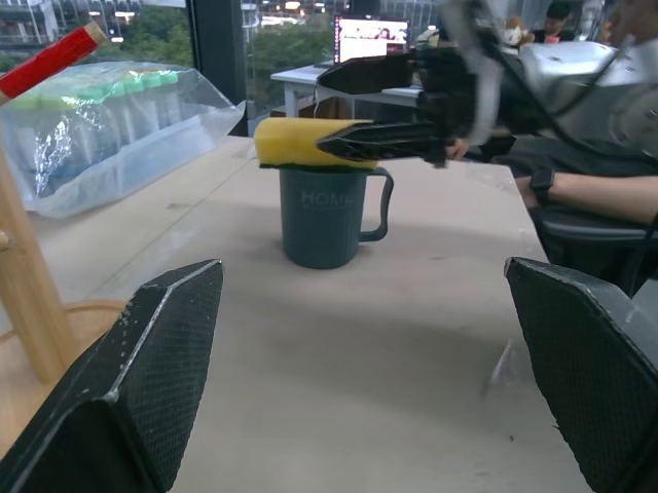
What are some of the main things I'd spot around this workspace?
mug, sponge, plastic bag, wooden rack, robot grippers, monitor

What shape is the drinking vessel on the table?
It is roughly cylindrical, with a looped handle on one side.

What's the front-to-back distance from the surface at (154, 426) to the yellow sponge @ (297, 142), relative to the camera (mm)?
235

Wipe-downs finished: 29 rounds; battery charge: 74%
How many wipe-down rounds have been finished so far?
So far, 29 rounds have been finished.

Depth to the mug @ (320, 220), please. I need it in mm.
339

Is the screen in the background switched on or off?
switched on

